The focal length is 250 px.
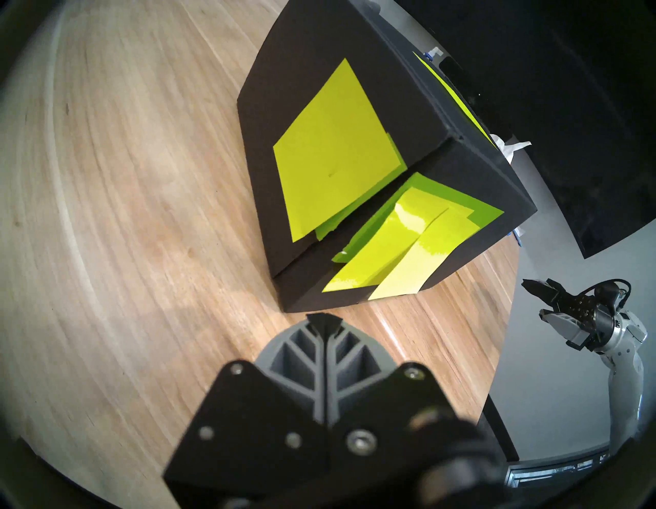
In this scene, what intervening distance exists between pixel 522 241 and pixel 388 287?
1.350 m

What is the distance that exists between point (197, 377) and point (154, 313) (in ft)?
0.149

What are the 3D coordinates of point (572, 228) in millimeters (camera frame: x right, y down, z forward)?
(1052, -101, 886)

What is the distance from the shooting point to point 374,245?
0.426 feet

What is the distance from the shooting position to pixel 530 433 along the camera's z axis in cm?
138.2

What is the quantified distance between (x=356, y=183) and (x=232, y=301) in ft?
0.380

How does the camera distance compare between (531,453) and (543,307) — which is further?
(531,453)

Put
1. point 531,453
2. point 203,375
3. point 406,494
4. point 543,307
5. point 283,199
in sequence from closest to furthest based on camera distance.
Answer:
point 406,494, point 203,375, point 283,199, point 543,307, point 531,453

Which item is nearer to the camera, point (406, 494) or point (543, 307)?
point (406, 494)

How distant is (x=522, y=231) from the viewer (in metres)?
1.097

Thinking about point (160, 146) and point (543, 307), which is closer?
point (160, 146)

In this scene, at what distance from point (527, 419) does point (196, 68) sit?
7.667 feet

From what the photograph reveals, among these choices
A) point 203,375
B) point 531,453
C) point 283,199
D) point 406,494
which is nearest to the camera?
point 406,494

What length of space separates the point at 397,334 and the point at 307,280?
0.146m

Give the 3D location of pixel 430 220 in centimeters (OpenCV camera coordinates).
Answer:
(5.8, -1.7, 13.4)

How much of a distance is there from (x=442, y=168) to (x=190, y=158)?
193mm

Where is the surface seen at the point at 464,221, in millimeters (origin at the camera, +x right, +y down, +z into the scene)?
(92, -20, 158)

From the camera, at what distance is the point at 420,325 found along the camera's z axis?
28.6cm

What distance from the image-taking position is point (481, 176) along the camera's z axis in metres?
0.117

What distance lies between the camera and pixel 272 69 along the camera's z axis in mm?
191

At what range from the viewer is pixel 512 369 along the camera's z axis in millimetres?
1372

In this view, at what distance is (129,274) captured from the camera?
0.448 ft

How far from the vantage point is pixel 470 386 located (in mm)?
298
